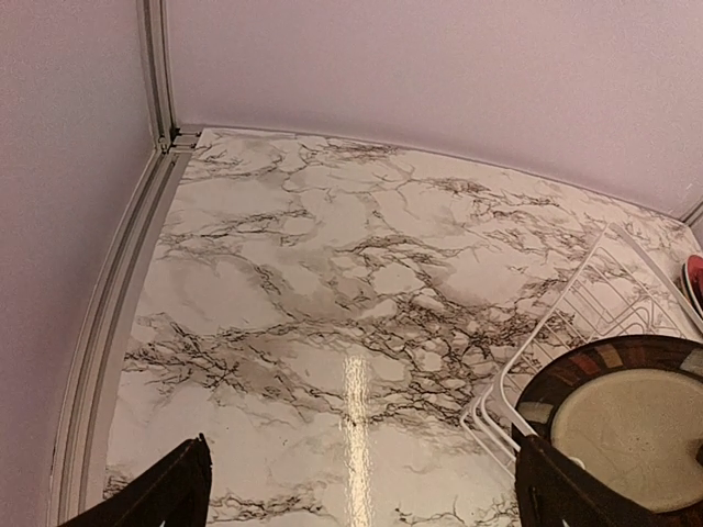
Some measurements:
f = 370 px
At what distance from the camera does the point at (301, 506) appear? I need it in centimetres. 25.3
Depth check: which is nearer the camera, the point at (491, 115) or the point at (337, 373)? point at (337, 373)
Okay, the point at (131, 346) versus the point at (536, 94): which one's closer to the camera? point at (131, 346)
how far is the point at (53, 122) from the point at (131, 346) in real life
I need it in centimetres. 22.2
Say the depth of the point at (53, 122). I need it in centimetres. 23.7
